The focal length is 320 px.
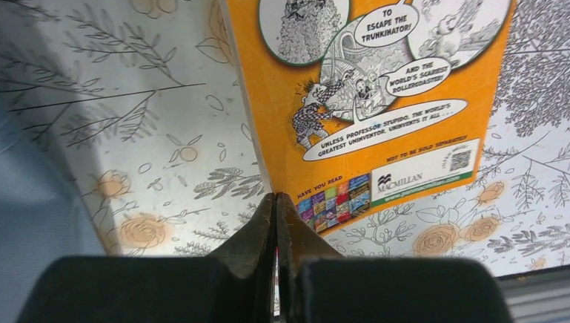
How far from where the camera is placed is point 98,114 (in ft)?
0.510

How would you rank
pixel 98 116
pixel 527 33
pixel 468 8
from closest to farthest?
pixel 468 8
pixel 98 116
pixel 527 33

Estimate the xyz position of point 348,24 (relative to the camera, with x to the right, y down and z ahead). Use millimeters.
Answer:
(25, -54, 126)

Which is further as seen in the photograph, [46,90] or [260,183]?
[260,183]

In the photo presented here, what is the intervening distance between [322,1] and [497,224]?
0.801 feet

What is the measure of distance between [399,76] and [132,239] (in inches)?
7.13

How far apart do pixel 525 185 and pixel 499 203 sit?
0.022 meters

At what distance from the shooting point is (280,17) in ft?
0.389

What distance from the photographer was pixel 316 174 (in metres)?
0.159

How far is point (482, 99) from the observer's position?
16.1 cm

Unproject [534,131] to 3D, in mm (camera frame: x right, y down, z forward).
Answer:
(169, -20, 218)

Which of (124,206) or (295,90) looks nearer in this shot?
(295,90)

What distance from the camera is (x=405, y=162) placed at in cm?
17.2

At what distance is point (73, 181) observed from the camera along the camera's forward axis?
17.1 centimetres

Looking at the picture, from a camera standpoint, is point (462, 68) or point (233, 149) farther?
point (233, 149)

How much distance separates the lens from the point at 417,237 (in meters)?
0.254

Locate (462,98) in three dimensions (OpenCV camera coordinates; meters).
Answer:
(0.087, -0.031, 0.158)

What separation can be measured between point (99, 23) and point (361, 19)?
0.361 feet

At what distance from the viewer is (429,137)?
0.167 m

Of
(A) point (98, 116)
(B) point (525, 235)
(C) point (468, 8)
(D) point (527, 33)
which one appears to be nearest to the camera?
(C) point (468, 8)

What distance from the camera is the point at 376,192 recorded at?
179 mm

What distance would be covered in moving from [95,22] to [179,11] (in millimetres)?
35
